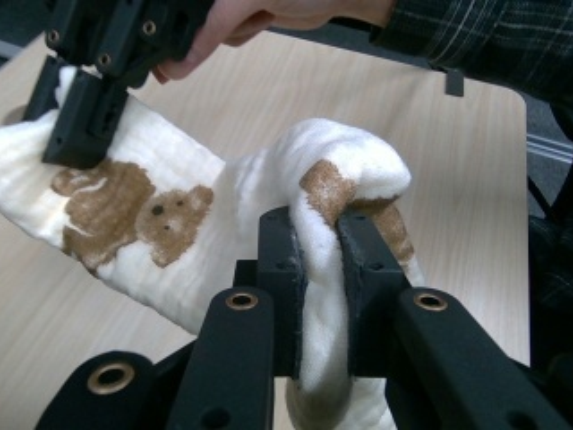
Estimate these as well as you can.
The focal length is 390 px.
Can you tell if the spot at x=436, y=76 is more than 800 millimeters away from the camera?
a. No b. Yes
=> a
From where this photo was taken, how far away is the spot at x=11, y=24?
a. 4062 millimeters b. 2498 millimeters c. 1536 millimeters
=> c
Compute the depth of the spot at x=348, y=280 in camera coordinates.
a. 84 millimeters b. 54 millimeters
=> a
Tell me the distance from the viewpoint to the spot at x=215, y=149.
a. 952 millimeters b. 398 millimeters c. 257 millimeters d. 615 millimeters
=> b
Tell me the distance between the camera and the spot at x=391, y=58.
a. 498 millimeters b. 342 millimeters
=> a
